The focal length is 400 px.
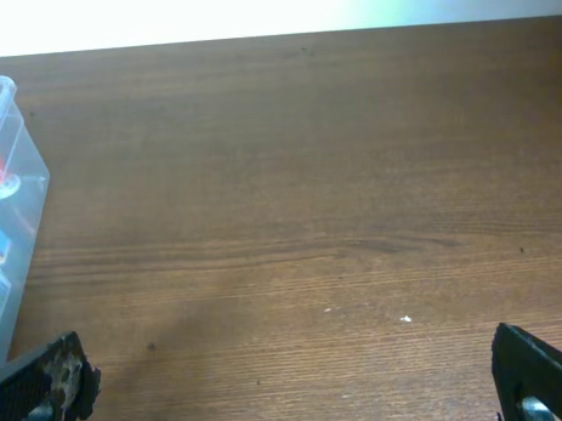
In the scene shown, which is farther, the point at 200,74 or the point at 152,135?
the point at 200,74

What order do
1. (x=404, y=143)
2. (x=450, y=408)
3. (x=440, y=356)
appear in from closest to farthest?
1. (x=450, y=408)
2. (x=440, y=356)
3. (x=404, y=143)

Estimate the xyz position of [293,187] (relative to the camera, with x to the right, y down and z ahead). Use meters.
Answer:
(0.011, -0.022, 0.378)

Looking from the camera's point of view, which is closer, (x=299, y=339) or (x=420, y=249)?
(x=299, y=339)

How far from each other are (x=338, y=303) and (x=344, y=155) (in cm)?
17.1

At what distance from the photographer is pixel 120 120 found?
1.493 feet

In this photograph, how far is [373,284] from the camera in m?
0.305

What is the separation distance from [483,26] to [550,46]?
0.326 feet

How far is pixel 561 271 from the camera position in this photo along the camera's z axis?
31.1cm

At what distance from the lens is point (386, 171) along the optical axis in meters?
0.391

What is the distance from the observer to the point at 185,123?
0.449 m

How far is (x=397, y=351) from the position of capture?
269 mm

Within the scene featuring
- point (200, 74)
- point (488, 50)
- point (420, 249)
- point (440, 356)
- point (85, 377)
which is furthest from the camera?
point (488, 50)

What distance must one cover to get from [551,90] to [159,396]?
54.3cm

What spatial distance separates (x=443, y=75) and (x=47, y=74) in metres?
0.534

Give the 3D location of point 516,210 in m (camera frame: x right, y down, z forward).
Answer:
(0.210, 0.000, 0.354)

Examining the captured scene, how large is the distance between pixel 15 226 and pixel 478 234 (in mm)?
378

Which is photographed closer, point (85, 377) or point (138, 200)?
point (85, 377)

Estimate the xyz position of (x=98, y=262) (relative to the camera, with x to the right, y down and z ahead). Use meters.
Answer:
(-0.150, 0.043, 0.320)

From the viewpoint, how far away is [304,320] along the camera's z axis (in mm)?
285

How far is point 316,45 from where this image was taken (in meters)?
0.576

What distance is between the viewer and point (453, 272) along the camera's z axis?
1.021 feet

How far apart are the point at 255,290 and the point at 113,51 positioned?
18.29 inches
